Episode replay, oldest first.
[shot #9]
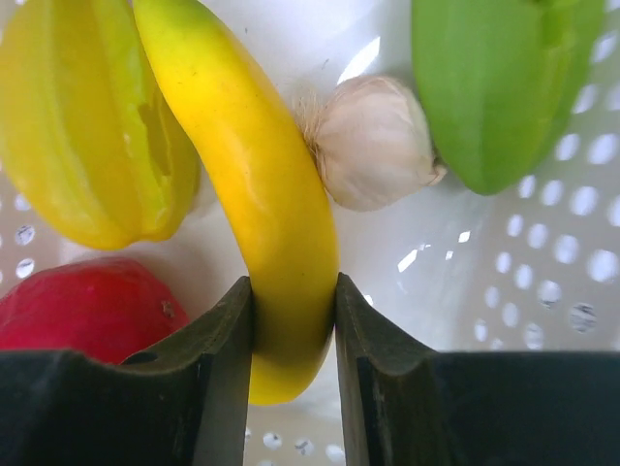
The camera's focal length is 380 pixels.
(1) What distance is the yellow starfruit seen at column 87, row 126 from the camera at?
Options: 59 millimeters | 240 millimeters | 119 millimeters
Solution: 119 millimeters
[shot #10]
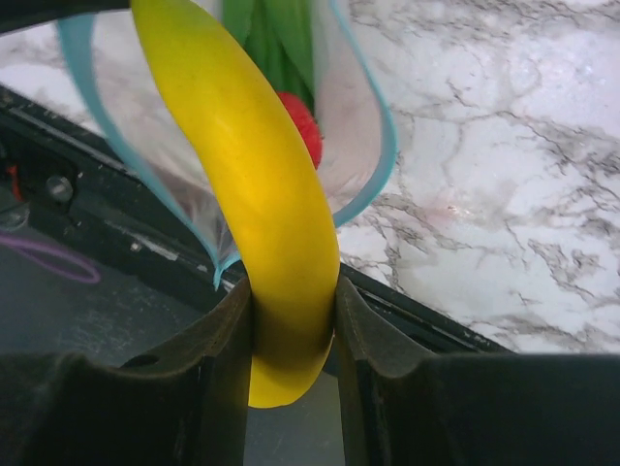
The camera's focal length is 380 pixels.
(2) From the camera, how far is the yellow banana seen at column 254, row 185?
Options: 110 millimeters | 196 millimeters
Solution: 110 millimeters
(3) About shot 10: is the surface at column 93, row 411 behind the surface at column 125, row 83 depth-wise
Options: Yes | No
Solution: No
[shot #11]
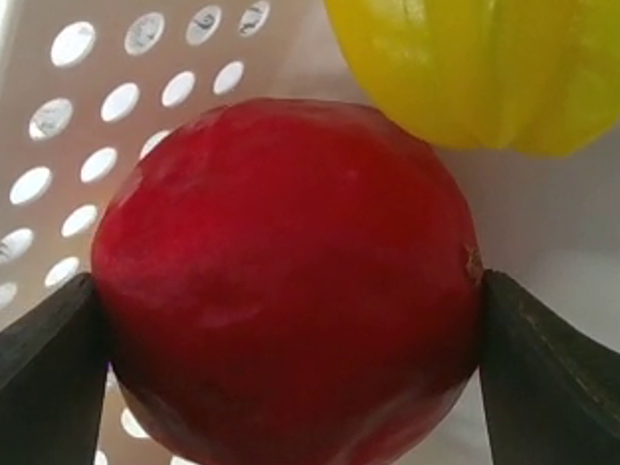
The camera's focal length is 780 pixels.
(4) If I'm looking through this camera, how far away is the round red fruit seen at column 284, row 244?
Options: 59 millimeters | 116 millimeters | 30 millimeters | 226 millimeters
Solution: 116 millimeters
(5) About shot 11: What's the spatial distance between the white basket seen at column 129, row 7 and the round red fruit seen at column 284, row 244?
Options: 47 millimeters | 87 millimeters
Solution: 47 millimeters
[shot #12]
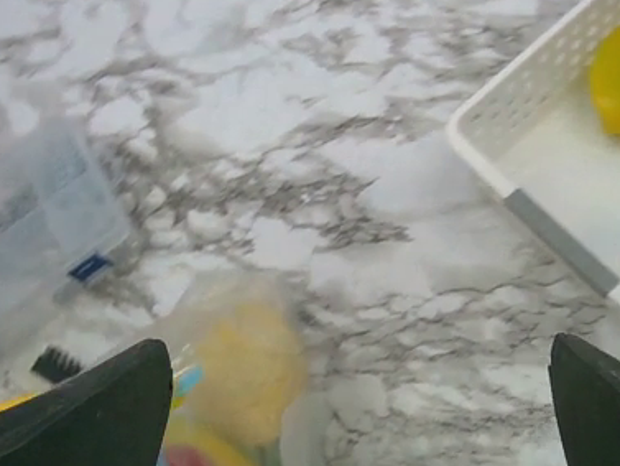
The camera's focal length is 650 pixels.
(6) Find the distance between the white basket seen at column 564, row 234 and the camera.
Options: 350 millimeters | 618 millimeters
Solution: 350 millimeters
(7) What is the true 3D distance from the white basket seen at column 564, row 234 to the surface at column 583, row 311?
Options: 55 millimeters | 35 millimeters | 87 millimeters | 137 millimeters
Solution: 87 millimeters
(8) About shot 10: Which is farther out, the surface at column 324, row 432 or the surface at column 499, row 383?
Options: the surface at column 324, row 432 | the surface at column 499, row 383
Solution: the surface at column 324, row 432
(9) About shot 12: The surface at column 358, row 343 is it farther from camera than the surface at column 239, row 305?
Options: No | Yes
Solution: Yes
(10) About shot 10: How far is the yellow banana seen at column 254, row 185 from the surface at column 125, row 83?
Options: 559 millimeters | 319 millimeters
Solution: 319 millimeters
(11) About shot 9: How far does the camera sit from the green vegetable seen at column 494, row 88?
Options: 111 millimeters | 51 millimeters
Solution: 111 millimeters
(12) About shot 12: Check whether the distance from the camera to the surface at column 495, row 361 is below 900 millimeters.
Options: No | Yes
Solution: Yes
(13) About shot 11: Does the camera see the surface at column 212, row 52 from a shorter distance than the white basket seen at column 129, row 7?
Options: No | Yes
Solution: No
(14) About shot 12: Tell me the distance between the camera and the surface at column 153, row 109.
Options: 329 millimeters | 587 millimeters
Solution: 587 millimeters
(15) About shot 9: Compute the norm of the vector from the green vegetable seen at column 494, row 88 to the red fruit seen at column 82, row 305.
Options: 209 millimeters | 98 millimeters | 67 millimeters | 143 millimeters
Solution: 143 millimeters
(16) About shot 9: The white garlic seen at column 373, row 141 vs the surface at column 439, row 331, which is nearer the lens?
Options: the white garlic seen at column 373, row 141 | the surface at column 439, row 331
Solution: the white garlic seen at column 373, row 141
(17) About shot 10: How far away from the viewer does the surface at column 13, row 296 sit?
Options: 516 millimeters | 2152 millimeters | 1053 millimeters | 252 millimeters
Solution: 516 millimeters
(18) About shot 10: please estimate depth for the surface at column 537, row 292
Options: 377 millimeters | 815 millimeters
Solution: 377 millimeters
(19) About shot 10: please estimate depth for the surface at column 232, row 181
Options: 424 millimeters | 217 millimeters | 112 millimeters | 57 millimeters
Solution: 112 millimeters
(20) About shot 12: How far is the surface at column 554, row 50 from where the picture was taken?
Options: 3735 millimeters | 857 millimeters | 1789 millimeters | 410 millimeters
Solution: 410 millimeters
